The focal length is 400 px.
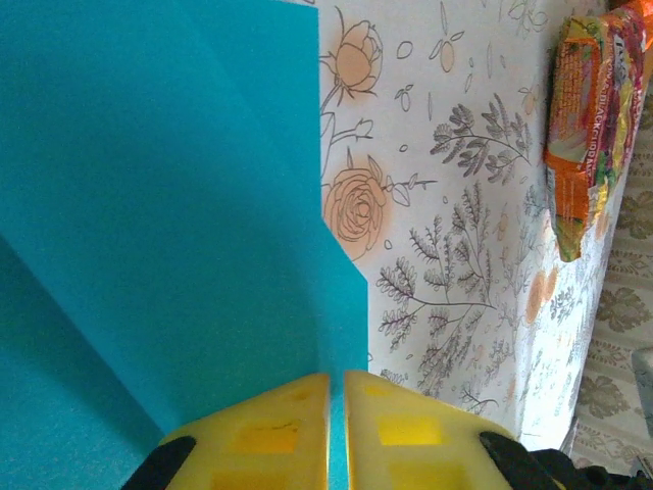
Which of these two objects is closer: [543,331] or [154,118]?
[154,118]

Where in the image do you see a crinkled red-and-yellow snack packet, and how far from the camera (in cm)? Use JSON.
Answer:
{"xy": [584, 123], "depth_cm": 20.1}

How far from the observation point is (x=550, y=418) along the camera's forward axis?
1.423 ft

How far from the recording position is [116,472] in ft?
0.231

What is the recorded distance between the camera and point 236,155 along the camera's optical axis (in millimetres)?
77

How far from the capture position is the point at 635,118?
253 millimetres

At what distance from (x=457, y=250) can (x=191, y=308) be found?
12.1 cm

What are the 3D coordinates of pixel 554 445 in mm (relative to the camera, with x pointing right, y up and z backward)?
(283, -252, -496)

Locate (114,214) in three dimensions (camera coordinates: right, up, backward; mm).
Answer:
(-34, 5, -63)

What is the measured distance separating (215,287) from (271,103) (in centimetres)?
3.9

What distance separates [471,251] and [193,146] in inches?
5.51

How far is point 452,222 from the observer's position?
0.513 feet

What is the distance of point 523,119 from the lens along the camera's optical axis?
19.5 cm

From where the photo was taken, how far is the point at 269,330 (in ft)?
0.294

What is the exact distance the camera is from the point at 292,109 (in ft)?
0.279

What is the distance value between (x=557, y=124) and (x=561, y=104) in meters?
0.010

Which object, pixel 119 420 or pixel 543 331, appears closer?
pixel 119 420

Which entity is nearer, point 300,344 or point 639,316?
point 300,344
